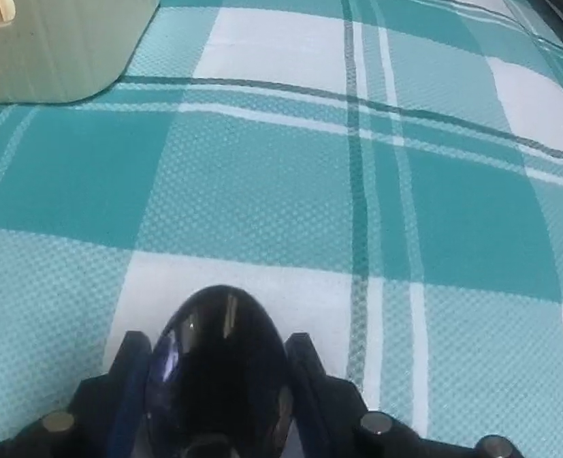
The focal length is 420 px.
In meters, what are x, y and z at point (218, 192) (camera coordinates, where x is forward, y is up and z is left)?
(0.157, 0.014, 0.024)

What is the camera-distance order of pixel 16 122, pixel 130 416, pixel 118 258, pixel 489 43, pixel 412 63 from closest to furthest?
pixel 130 416 < pixel 118 258 < pixel 16 122 < pixel 412 63 < pixel 489 43

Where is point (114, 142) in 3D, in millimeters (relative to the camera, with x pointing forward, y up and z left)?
(164, 37, 70)

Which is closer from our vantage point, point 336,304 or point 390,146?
point 336,304

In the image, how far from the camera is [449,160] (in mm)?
186

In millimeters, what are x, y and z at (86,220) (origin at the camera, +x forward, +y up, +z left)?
(142, 3, 71)

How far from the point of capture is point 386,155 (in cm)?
18.0

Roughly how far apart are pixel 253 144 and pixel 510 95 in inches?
6.93

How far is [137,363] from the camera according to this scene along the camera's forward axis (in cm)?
9.8

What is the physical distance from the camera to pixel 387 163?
0.583ft

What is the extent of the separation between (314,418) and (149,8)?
0.731 feet

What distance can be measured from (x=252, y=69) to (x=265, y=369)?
0.507 ft

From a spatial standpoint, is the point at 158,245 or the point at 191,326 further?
the point at 158,245

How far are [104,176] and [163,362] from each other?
0.288ft

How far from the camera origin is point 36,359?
0.366 feet

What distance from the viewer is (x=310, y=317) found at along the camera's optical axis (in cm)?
13.5

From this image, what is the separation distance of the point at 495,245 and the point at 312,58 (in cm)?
13.2

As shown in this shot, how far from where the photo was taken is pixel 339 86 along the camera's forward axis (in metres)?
0.203

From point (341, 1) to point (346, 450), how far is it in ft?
0.906

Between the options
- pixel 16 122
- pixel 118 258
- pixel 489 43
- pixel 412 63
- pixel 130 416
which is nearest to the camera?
pixel 130 416

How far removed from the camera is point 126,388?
8.6 centimetres

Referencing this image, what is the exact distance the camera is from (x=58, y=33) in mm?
141

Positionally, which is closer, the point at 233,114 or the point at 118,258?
the point at 118,258
